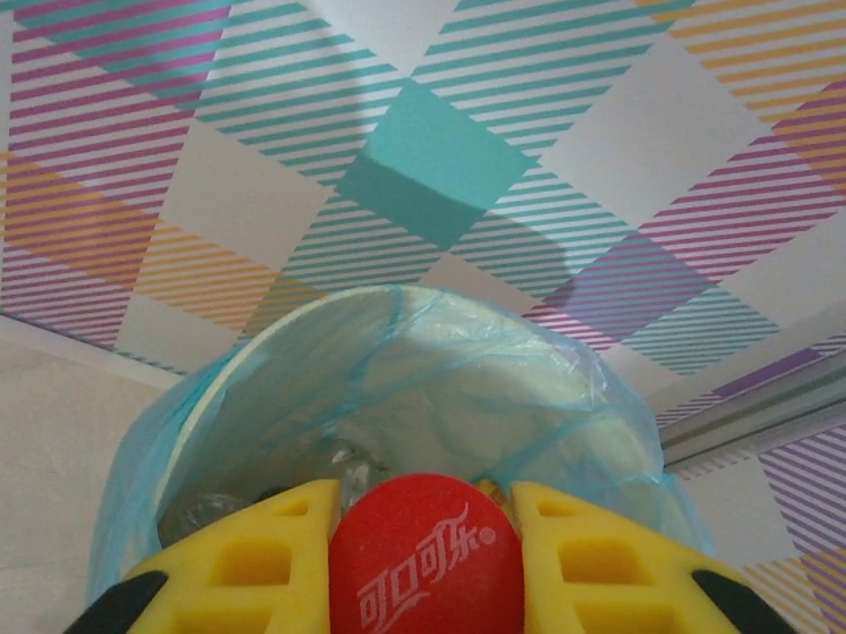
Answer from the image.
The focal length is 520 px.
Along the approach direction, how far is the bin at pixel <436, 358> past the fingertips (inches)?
7.1 inches
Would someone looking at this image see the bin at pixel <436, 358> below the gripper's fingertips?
no
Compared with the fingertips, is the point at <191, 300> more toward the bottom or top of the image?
top
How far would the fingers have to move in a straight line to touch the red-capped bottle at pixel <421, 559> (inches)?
0.8 inches
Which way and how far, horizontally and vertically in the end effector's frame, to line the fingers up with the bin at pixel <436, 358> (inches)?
right by 0.3 inches, down by 2.9 inches
